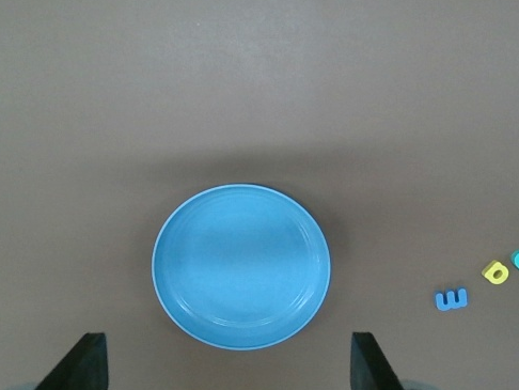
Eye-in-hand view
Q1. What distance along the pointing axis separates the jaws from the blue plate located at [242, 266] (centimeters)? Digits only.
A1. 30.8

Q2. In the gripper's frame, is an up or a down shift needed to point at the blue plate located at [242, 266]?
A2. down

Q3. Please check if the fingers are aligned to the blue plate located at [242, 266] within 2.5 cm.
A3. no

